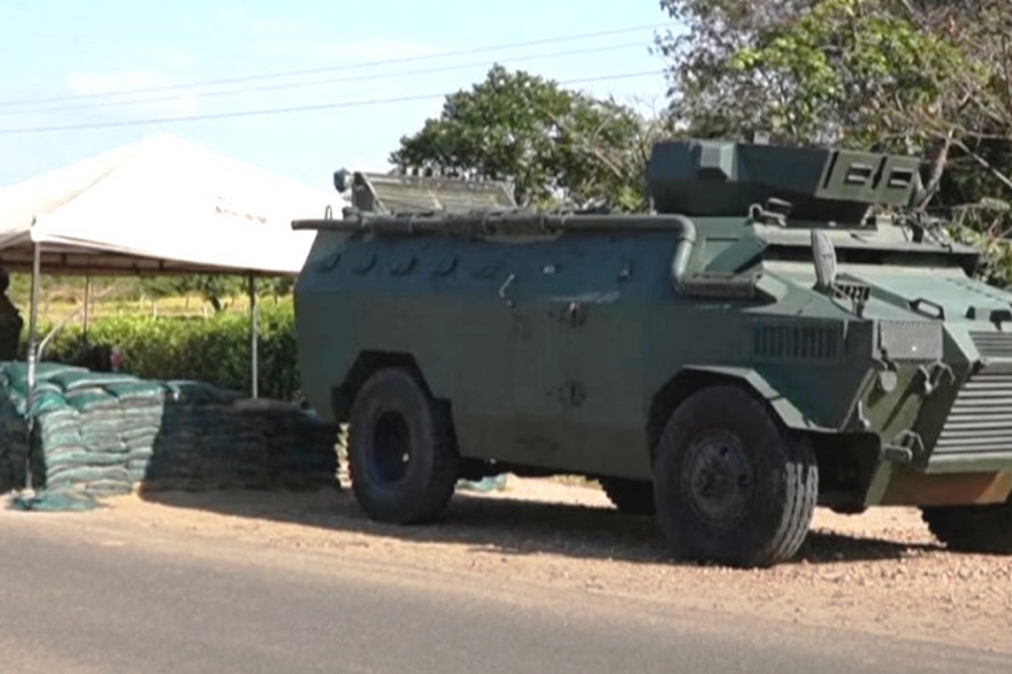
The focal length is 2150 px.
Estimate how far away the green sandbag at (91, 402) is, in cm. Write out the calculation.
Edges: (70, 404), (113, 395)
True size ≈ 33.8 cm
Apparent size = √((113 − 70)² + (404 − 395)²) = 44 px
Distance from the camera = focal length × true size / apparent size = 2150 × 33.8 / 44 = 1651.6 cm
